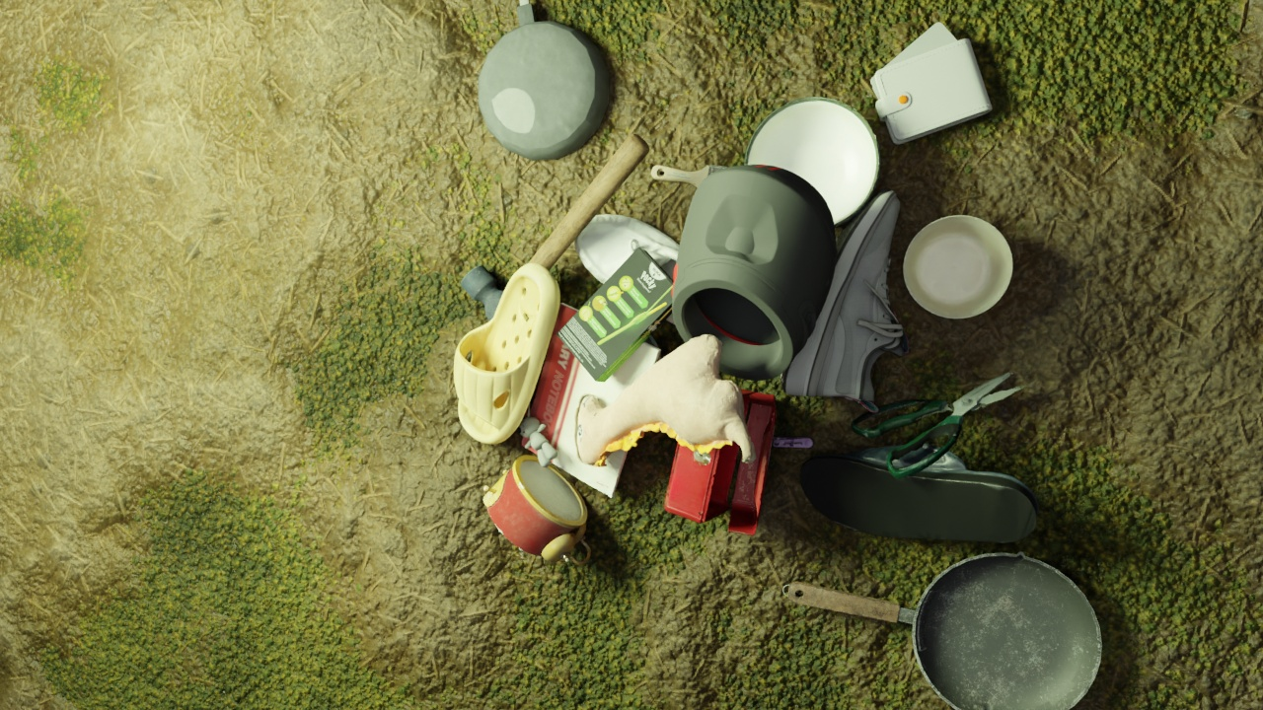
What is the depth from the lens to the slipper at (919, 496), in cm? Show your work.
Edges: (801, 486), (1037, 502)
Real size across the view ≈ 27.6 cm
Size in pixels = √((1037 − 801)² + (502 − 486)²) = 237 px
Focal length ≈ 910 px
Distance from the camera = focal length × real size ÷ size in pixels = 910 × 27.6 ÷ 237 = 106.0 cm
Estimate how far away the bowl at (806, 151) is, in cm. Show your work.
Edges: (761, 123), (870, 197)
Real size across the view ≈ 15.5 cm
Size in pixels = √((870 − 761)² + (197 − 123)²) = 132 px
Distance from the camera = focal length × real size ÷ size in pixels = 910 × 15.5 ÷ 132 = 106.9 cm
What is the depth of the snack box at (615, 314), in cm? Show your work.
Edges: (664, 271), (579, 361)
Real size across the view ≈ 14.8 cm
Size in pixels = √((664 − 579)² + (361 − 271)²) = 124 px
Distance from the camera = focal length × real size ÷ size in pixels = 910 × 14.8 ÷ 124 = 108.6 cm
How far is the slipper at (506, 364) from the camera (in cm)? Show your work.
Edges: (532, 262), (474, 440)
Real size across the view ≈ 23.4 cm
Size in pixels = √((532 − 474)² + (440 − 262)²) = 187 px
Distance from the camera = focal length × real size ÷ size in pixels = 910 × 23.4 ÷ 187 = 113.9 cm
